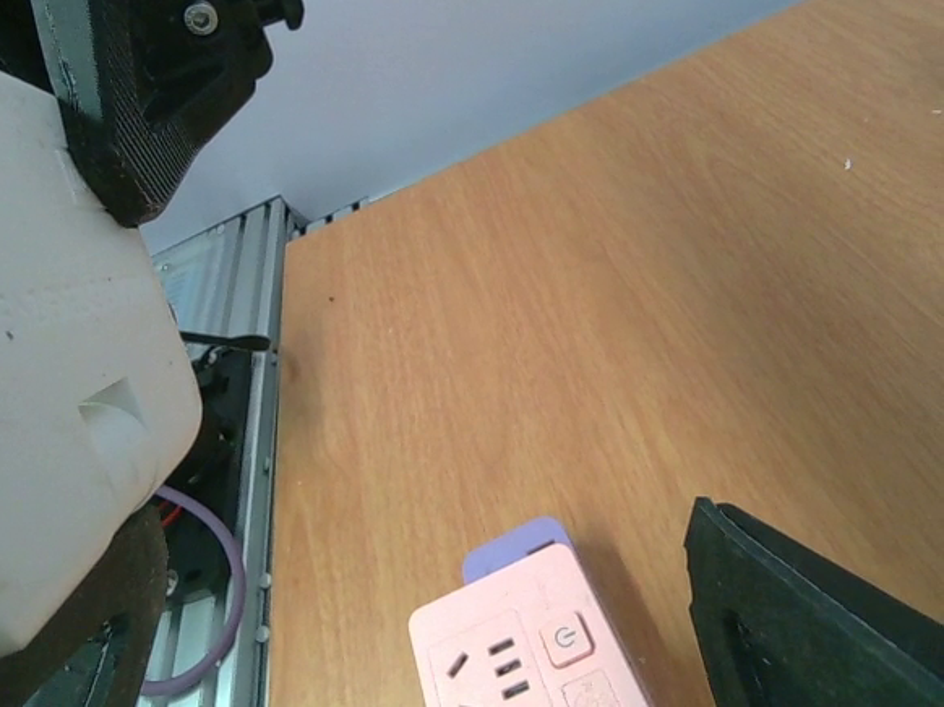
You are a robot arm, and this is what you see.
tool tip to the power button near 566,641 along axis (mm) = 51
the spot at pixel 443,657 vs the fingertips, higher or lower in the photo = lower
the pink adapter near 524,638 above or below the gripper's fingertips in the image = below
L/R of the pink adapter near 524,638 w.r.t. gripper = right
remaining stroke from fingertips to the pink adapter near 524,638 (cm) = 5.6
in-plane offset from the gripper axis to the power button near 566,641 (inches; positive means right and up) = 1.6, -3.6
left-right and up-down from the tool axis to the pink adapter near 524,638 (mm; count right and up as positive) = 30, -96
